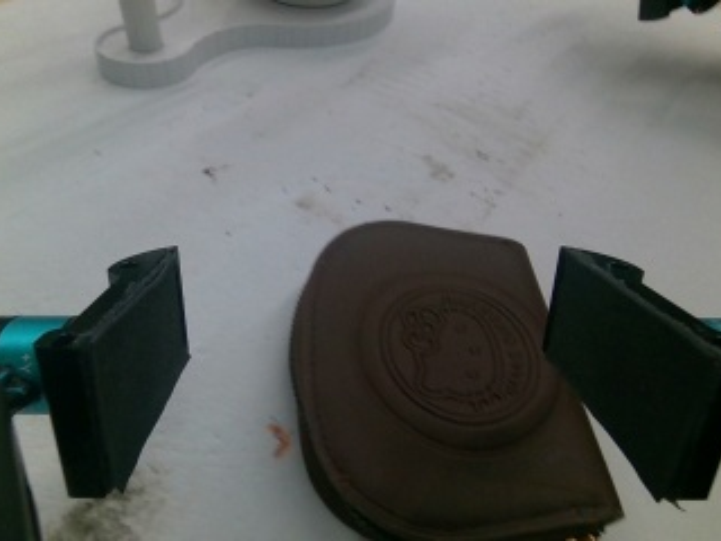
- Can you see the pouch? (yes/no)
- Yes
- How far apart are pixel [134, 176] and pixel [514, 199] in real space, point to point (metres)? Reply in plain English.
- Best guess: 0.186 meters.
- Find the tape and give the pixel. Not visible? Then just say 'none'.
- none
- i need the depth for pixel [242, 111]
(in metres) Reply in plain English.
- It's 0.272 meters away.
